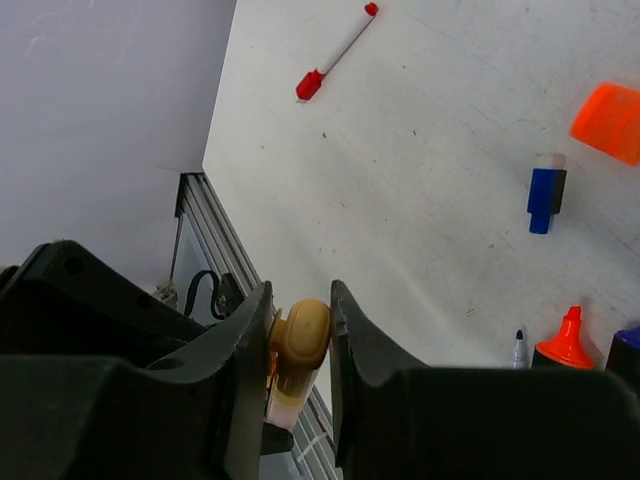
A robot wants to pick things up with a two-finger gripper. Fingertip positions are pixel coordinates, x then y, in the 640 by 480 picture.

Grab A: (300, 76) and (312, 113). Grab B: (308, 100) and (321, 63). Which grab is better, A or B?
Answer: A

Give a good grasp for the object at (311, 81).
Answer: [[309, 67], [320, 98]]

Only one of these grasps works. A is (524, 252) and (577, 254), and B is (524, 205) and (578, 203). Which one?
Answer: B

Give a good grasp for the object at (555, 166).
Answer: [[517, 192], [587, 197]]

